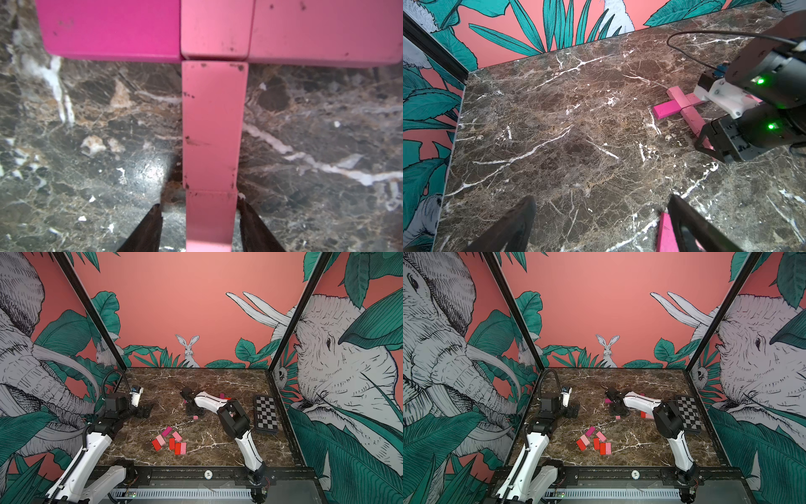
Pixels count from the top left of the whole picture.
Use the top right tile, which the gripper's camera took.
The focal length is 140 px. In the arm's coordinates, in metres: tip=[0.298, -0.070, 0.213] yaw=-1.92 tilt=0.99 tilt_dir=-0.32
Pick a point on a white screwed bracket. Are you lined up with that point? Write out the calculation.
White screwed bracket: at (725, 98)
Spot straight below the gripper: (606, 206)
Error right in the picture: about 0.206 m
Error up in the picture: about 0.145 m
Picture right, in the arm's axes = (cos(yaw), sin(yaw)) = (cos(-1.92), sin(-1.92)) = (-0.342, -0.940)
Picture up, in the arm's axes = (-sin(yaw), cos(yaw)) = (0.940, -0.342)
Move = error right * picture right + error up * picture up = 0.206 * (-0.342, -0.940) + 0.145 * (0.940, -0.342) = (0.066, -0.243) m
Goal = tip + move = (0.298, -0.070) + (0.066, -0.243) = (0.364, -0.313) m
Distance to move = sqrt(0.066^2 + (-0.243)^2) = 0.252 m
Lined up (within 0.02 m)? 0.252 >= 0.02, so no
